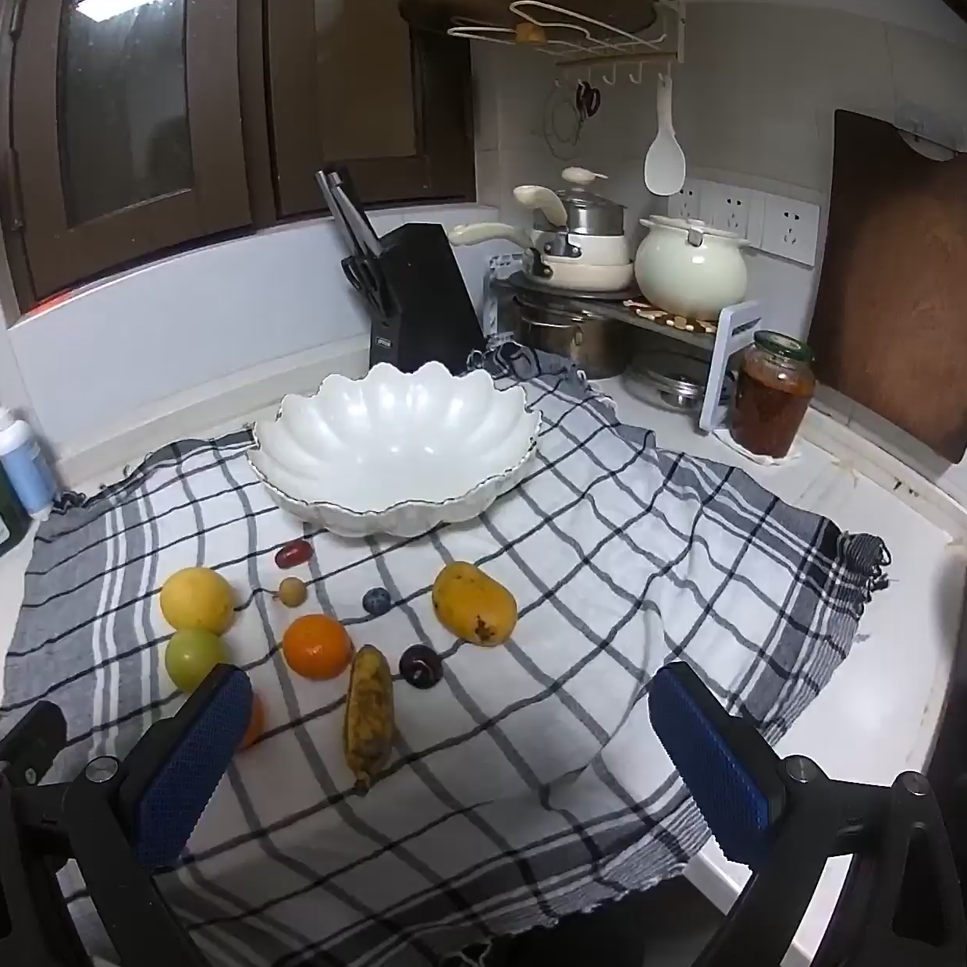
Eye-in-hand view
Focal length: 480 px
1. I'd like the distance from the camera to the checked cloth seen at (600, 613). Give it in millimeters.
Approximately 348mm.
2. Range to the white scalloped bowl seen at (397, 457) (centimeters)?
It's 52.1cm away.
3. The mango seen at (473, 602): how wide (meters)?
0.047m wide.
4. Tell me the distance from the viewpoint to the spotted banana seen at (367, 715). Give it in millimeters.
Somewhere near 265mm.
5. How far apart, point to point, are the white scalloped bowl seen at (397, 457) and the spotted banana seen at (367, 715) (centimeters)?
My estimate is 31.7cm.
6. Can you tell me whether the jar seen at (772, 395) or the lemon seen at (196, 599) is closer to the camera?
The lemon, by the look of it.
